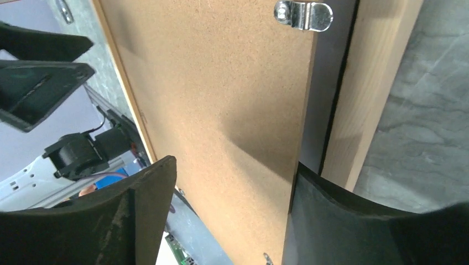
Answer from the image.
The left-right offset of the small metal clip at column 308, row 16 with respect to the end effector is 3.0cm to the right.
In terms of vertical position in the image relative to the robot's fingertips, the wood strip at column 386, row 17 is further up.
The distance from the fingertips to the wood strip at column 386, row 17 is 10.5cm.
